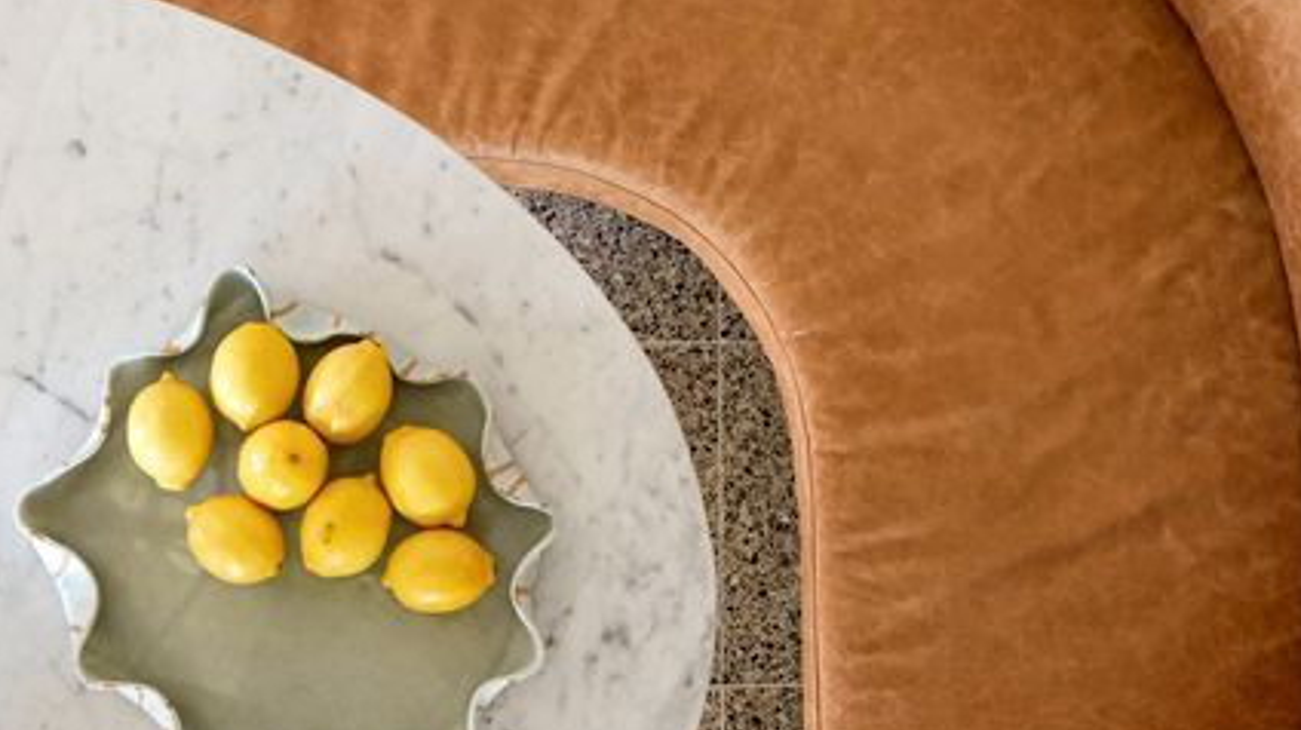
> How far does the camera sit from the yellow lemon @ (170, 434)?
1.94 metres.
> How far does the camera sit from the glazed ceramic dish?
1.97 metres.
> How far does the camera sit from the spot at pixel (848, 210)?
2.28 metres.
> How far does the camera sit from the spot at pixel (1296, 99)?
2.25 metres.
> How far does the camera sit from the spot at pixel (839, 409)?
2.26 metres.
